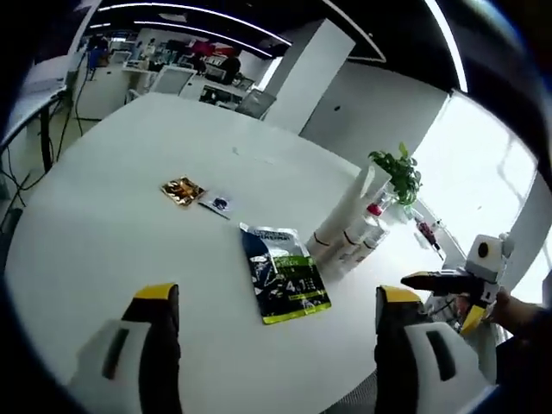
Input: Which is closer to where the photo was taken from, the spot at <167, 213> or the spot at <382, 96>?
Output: the spot at <167, 213>
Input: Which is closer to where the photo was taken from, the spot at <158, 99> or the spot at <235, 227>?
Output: the spot at <235, 227>
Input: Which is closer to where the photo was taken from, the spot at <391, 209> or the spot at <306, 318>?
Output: the spot at <306, 318>
